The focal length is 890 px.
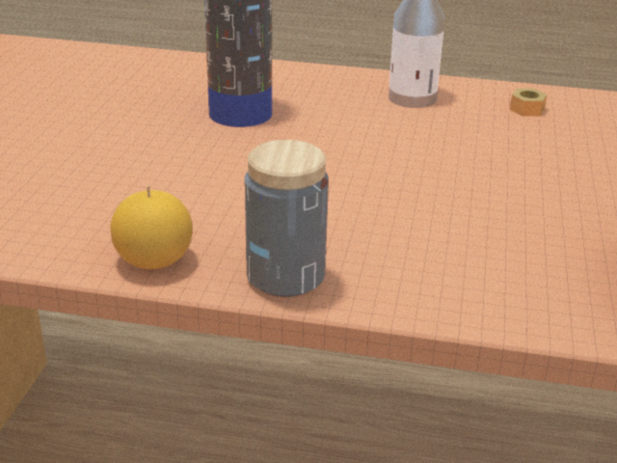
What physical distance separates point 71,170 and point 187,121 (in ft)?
0.55

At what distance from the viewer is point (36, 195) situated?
896 millimetres

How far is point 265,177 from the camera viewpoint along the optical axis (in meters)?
0.70

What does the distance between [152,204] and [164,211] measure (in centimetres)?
1.2

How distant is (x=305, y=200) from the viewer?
2.312 feet

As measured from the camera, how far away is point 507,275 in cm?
79.1

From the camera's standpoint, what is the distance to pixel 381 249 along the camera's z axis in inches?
32.42

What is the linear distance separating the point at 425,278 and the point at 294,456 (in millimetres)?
753

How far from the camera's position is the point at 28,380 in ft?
5.16

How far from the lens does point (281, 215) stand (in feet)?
2.32

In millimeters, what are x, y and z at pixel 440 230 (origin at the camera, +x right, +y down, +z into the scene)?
(126, -1, 855)

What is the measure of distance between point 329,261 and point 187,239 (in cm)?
12.9

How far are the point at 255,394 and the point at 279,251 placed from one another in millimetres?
896

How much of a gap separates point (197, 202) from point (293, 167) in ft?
0.71

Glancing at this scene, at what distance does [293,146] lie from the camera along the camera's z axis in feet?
2.41

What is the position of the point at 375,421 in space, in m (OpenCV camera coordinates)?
(0.115, 0.324, 1.527)

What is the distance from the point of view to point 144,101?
3.609 feet

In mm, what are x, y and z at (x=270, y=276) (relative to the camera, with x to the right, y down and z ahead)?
(-32, 37, 741)
